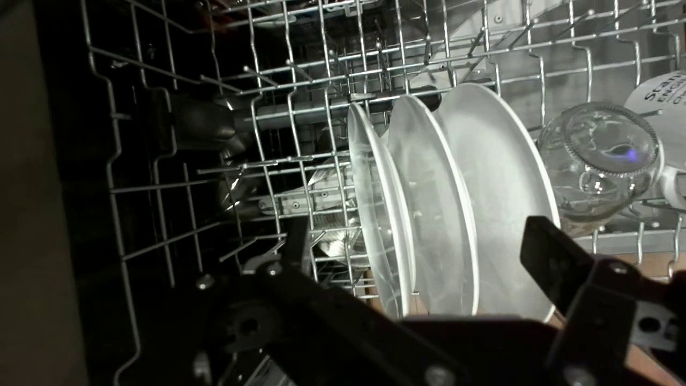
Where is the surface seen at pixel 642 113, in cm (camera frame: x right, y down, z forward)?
(24.0, -6.5, 31.8)

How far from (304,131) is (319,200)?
0.083m

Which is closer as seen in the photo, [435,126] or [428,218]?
[435,126]

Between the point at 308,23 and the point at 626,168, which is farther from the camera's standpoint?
the point at 308,23

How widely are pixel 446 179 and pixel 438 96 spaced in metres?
0.171

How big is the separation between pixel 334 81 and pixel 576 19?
254 millimetres

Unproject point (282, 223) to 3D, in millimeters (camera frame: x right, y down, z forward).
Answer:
(-76, 35, 471)

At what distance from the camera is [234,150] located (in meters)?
0.445

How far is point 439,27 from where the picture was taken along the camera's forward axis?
43.6 centimetres

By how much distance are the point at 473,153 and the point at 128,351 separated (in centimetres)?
32.0

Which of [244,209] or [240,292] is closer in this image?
[240,292]

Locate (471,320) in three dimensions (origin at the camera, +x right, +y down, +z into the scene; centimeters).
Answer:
(3.1, 3.1, 9.7)

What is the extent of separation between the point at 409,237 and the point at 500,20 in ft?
0.951

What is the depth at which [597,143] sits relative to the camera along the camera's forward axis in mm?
262

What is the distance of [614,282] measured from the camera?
10.9 cm

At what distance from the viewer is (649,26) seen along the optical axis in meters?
0.372

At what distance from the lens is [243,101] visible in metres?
0.452

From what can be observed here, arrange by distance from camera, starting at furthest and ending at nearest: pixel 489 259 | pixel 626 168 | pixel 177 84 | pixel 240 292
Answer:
pixel 177 84 > pixel 489 259 > pixel 626 168 > pixel 240 292

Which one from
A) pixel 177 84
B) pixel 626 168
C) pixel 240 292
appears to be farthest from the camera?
pixel 177 84

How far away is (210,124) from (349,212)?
17.8cm

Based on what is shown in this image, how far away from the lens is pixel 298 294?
3.92 inches

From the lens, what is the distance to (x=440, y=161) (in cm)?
26.5

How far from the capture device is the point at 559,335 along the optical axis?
7.9 centimetres
